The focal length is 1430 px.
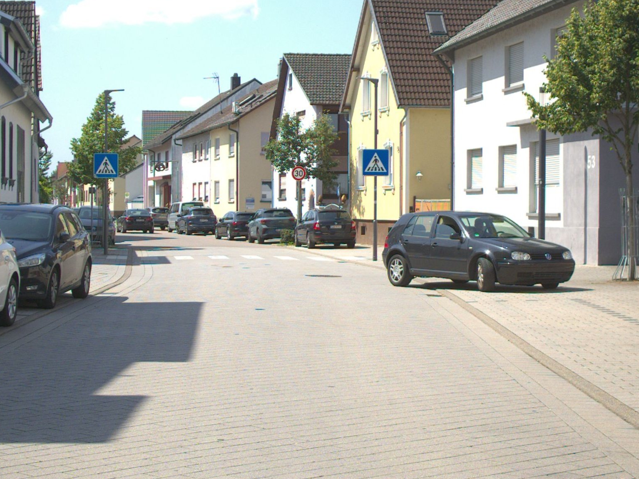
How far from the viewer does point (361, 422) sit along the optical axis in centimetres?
1016

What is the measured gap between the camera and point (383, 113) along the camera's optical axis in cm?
5637

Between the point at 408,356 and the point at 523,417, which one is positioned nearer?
the point at 523,417

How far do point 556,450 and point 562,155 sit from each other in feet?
98.1

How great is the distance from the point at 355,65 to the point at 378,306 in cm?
4872

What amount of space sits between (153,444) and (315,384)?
3437mm

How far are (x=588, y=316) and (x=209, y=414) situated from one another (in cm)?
1043

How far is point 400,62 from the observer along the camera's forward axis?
5311 centimetres

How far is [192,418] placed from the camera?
33.3ft

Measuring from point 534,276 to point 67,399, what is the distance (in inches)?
588

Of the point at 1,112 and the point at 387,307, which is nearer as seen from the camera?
the point at 387,307

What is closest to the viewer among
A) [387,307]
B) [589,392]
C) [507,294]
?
[589,392]

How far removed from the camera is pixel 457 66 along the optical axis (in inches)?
1869

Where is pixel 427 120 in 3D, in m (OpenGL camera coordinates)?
(3.94, 4.29, -52.08)

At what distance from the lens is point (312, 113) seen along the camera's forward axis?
69259 mm

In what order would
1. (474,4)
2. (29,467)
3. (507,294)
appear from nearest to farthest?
(29,467)
(507,294)
(474,4)

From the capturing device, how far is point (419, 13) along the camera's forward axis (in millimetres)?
55079

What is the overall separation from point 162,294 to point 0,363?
10.6 m

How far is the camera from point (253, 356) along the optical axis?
14469 mm

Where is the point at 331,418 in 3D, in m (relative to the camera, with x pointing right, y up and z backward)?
(0.08, -1.28, -10.35)

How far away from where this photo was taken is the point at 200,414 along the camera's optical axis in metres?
10.5

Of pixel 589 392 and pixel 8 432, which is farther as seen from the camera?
pixel 589 392

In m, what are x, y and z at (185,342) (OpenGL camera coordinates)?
(-1.49, -1.13, -15.80)
